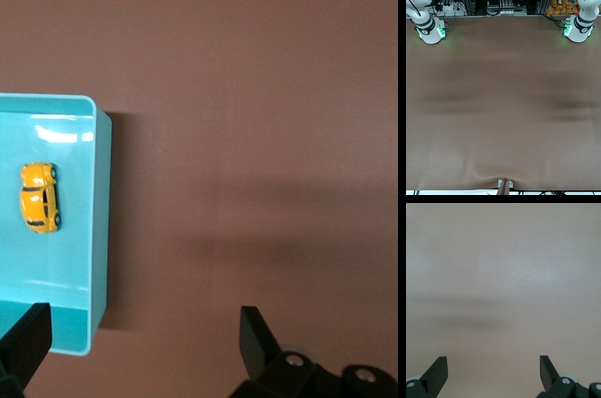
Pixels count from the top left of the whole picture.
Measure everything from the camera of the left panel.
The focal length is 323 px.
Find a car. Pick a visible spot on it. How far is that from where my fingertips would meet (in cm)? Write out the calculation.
Where the fingertips would meet: at (146, 324), depth: about 16.4 cm
Car: at (40, 198), depth: about 45.1 cm
Forward = object depth - fingertip depth = 45.1 - 16.4 = 28.7 cm
Right of the fingertips: about -16.7 cm
Down from the fingertips: about -6.8 cm
Total distance = sqrt(forward^2 + right^2 + down^2) = sqrt(28.7^2 + (-16.7)^2 + (-6.8)^2) = 33.9 cm
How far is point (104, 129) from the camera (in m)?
0.411
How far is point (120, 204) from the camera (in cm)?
47.7
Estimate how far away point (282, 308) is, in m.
0.474
